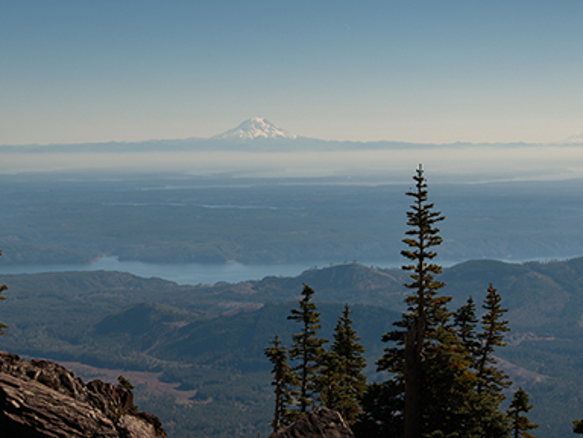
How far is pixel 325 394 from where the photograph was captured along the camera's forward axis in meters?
50.5

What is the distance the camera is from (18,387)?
23.9 metres

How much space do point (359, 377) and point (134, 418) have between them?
30.2 m

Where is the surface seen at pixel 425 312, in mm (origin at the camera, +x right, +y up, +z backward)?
(7577, -5360, -34401)

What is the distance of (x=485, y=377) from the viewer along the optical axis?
43.6m

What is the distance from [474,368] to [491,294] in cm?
643

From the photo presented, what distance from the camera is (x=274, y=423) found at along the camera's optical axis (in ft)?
144

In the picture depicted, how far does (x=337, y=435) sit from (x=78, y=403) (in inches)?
433

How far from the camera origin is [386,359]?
3561 centimetres

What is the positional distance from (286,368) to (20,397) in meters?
30.3

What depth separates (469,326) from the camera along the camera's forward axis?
4689 centimetres

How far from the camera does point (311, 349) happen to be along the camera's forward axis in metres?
50.2

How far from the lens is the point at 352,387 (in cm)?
5040

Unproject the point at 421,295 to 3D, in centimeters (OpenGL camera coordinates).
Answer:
(706, -425, -3321)

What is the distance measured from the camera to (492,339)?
46360 mm

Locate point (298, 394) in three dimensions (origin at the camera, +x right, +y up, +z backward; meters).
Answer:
(0.48, -14.60, -49.21)
